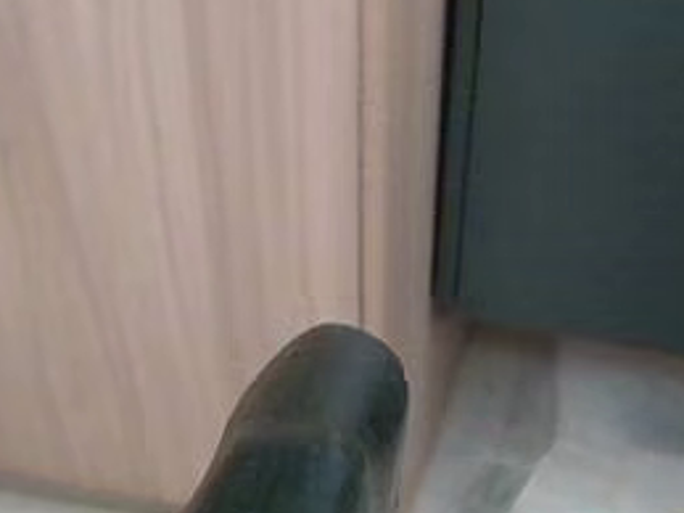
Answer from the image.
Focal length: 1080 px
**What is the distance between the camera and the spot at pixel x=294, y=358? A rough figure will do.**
10 cm

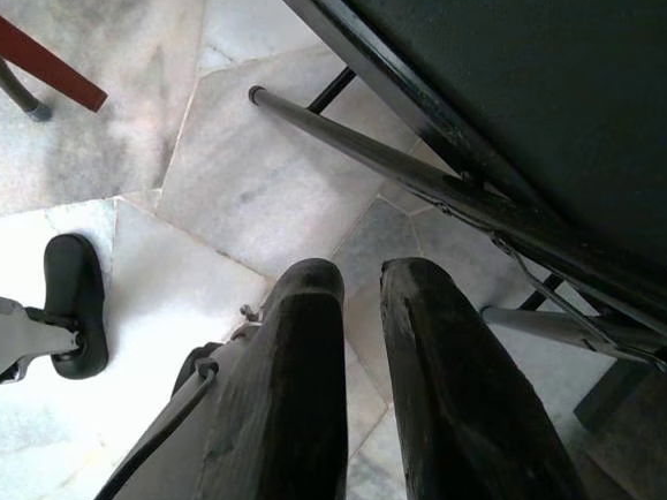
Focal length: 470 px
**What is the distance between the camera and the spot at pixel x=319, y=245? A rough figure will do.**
65 cm

